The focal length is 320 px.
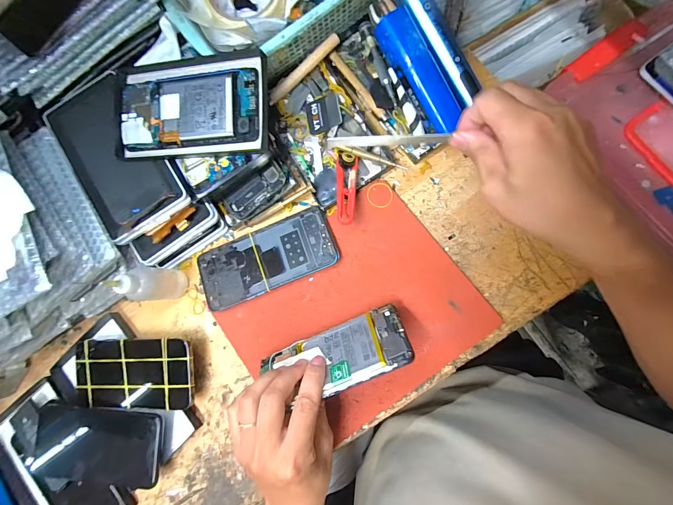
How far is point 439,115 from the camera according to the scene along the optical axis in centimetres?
33.4

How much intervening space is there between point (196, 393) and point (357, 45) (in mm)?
450

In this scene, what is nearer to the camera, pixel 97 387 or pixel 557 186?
pixel 557 186

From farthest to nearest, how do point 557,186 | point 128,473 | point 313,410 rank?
point 128,473
point 313,410
point 557,186

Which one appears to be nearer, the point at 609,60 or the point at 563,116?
the point at 563,116

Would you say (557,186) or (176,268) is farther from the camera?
(176,268)

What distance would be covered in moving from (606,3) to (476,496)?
607 millimetres

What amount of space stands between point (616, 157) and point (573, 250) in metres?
0.23

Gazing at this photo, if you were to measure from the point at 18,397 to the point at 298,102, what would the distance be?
50.7 cm

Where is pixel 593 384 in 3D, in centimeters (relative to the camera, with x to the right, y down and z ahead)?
(62.7, 32.3, 79.1)

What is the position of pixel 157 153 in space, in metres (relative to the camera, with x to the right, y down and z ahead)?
(-0.195, -0.107, 0.352)

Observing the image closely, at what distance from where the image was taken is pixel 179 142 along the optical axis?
33.9 cm

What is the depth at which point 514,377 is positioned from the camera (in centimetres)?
42.6

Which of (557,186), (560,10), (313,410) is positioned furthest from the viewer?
(560,10)

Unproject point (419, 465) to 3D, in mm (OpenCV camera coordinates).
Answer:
(84, 216, 328)

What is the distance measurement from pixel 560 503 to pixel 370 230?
0.27 m

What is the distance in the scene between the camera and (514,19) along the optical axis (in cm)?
44.9

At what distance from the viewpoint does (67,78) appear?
1.125 ft

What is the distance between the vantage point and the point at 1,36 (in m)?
0.30

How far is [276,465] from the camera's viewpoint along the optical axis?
259mm

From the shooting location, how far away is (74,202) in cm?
34.0

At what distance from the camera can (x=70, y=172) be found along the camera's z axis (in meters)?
0.35

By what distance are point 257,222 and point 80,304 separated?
0.22 metres
